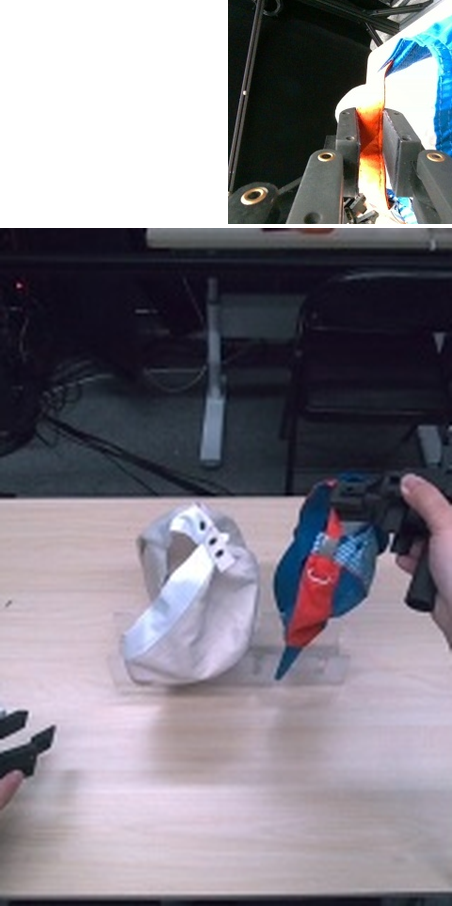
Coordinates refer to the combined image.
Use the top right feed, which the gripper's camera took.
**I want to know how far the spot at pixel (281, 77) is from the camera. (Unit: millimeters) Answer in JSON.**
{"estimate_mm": 1190}

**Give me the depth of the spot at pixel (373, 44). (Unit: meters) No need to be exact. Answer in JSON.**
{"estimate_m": 1.46}

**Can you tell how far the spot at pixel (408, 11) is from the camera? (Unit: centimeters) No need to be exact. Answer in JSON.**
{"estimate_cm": 142}

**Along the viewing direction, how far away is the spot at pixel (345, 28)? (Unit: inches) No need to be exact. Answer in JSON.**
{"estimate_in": 55}

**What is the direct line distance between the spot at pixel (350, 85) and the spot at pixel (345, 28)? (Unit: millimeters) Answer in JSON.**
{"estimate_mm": 399}

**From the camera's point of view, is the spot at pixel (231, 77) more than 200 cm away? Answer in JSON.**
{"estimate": false}

